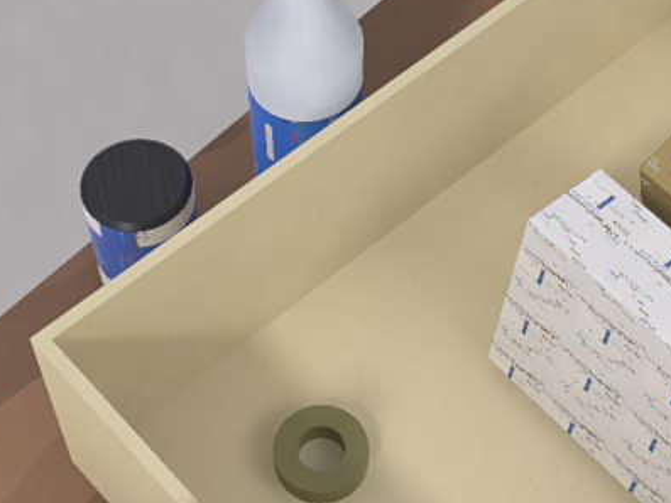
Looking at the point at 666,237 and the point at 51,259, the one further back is the point at 51,259.
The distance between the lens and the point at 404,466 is 107.5 centimetres.
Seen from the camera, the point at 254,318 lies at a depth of 110.9 centimetres.
